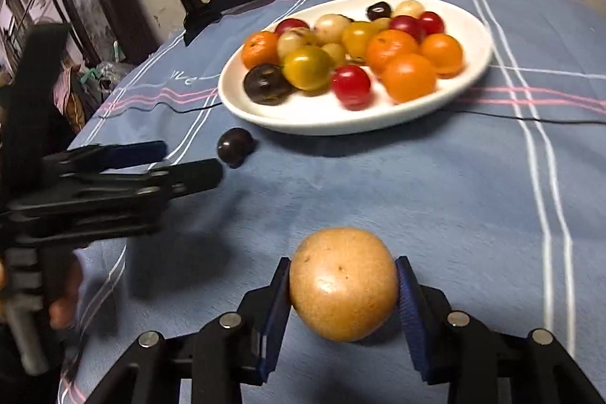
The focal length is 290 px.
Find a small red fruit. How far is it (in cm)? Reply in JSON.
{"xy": [432, 22], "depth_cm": 23.6}
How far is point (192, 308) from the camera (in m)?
0.15
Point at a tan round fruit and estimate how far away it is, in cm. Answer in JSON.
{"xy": [343, 271], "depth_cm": 9.8}
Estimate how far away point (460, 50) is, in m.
0.20
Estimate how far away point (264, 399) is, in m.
0.12
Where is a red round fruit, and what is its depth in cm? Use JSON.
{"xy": [350, 82], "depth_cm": 20.0}
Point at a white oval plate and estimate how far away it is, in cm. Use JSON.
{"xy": [327, 122], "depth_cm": 17.0}
